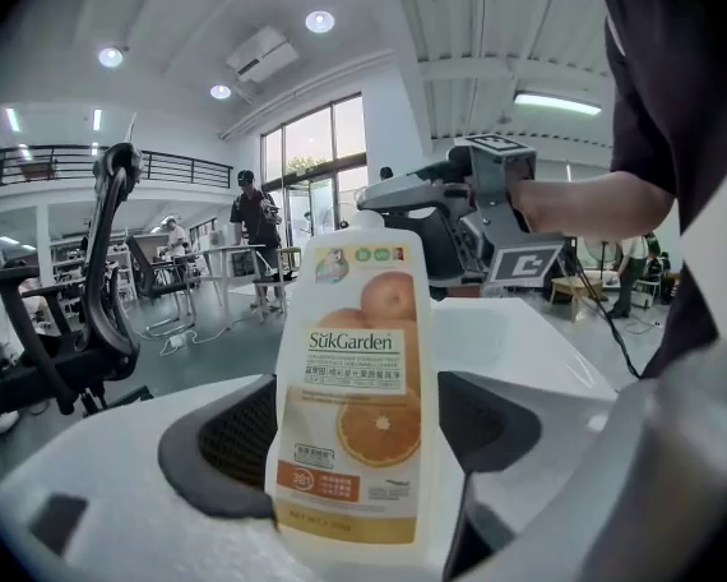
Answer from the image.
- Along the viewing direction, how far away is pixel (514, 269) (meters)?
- The depth is 0.126 m.
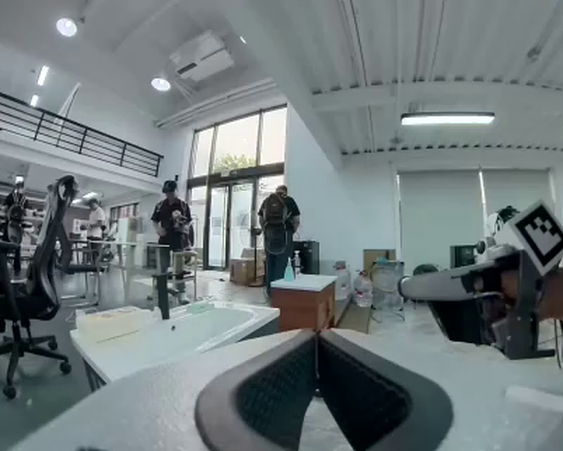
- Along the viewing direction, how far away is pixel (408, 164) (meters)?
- The depth is 3.620 m.
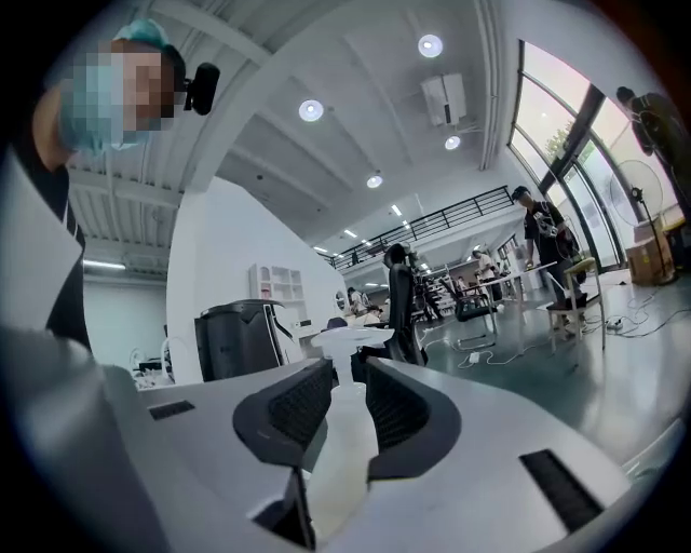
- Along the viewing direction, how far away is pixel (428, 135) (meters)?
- The depth is 3.969 m.
